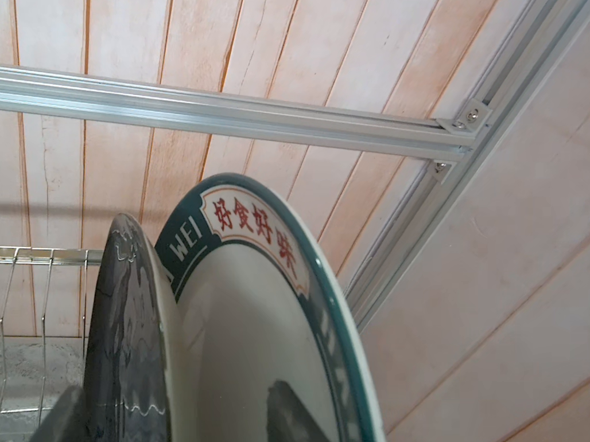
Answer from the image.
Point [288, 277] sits 120 mm from the camera.
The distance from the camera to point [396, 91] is 461 mm.
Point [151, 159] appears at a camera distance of 413 mm.
